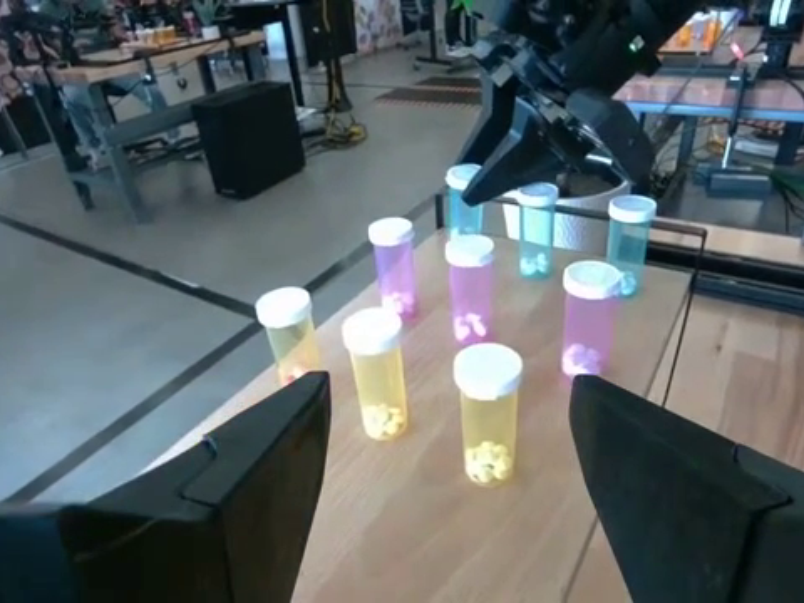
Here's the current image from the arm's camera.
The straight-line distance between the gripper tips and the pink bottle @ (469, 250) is 19.7 cm.
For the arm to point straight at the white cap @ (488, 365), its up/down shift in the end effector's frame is 4.0 cm down.
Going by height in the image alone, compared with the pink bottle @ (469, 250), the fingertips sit lower.
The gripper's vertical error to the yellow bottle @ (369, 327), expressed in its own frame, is 3.7 cm down.
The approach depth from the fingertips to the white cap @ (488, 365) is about 9.8 cm.
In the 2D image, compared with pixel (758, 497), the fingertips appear higher.
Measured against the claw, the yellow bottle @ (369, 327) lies left.
